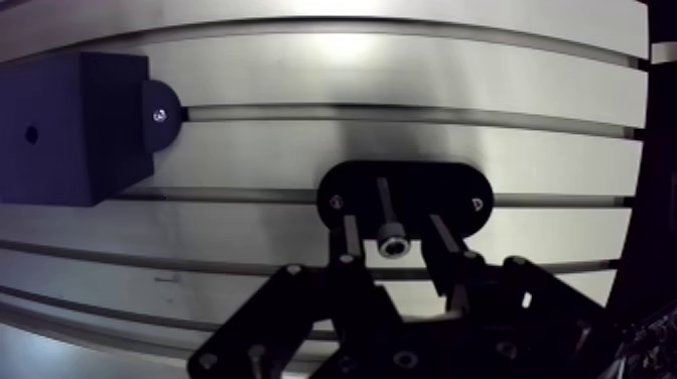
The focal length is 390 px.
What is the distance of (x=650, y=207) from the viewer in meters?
0.217

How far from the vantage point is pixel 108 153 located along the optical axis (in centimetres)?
17.5

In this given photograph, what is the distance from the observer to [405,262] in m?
0.237

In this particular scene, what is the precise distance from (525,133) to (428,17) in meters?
0.090

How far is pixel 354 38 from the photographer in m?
0.201

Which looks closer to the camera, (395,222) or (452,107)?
(395,222)

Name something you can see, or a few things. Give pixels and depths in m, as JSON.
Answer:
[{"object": "silver socket-head bolt", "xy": [391, 242], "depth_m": 0.177}, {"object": "black oval holder plate", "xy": [407, 197], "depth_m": 0.208}]

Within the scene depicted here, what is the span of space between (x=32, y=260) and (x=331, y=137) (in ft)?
0.886

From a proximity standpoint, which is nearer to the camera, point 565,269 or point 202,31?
point 202,31

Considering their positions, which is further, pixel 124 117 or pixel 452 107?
pixel 452 107

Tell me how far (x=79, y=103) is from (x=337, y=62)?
0.137m

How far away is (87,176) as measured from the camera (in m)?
0.158

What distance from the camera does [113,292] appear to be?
257 mm

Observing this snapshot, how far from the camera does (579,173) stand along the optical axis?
21.4 cm

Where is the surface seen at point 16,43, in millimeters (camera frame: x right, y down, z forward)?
(-231, -113, 206)

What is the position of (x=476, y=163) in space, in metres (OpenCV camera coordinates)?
(0.090, -0.018, 0.217)

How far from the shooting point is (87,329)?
0.272m

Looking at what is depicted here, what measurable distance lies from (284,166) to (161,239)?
0.099 metres
